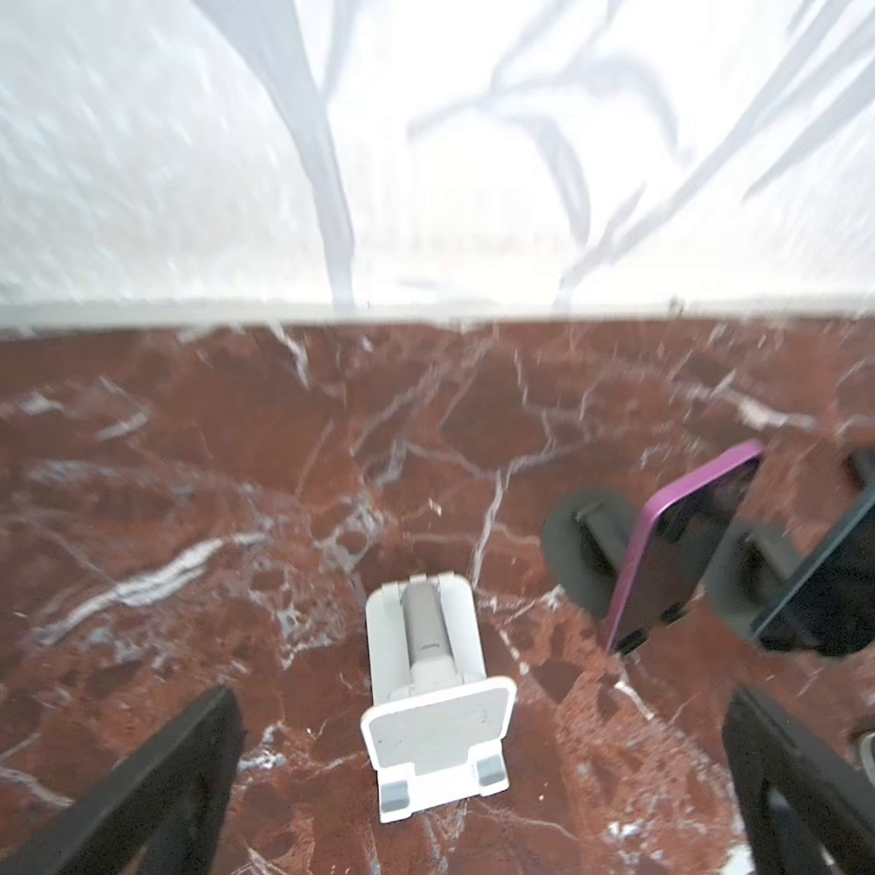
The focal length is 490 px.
The gripper-frame move from the fingertips to the empty white stand @ (430, 728) is 22 millimetres to the left, 117 millimetres down and 79 millimetres forward.
The lateral move that lines the hand up with the dark round-based stand @ (582, 545) is 71 millimetres to the right.
Counting only the direction the gripper points, the dark round-based stand @ (582, 545) is ahead of the jaw tips by 210 millimetres.
